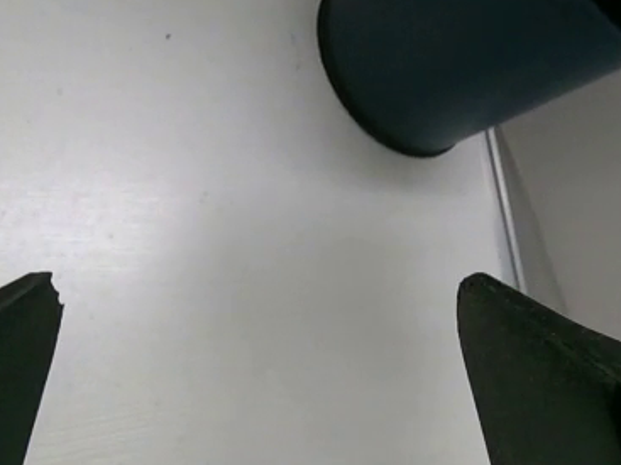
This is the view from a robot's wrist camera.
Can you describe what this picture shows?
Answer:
A dark, rounded object sits on a pale, slightly marked surface, with two dark gripper fingers reaching in from the lower corners.
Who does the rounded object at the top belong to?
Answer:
I can't tell from the photo who owns it.
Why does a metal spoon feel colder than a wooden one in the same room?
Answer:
Metal conducts heat away from your hand faster than wood does.
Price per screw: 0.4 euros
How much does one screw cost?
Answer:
0.4 euros
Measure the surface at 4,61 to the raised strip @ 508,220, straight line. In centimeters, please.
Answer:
59.3 cm
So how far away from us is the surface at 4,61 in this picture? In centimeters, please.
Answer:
48.7 cm
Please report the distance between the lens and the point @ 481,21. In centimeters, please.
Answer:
55.7 cm
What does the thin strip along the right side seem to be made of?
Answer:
Possibly metal or plastic
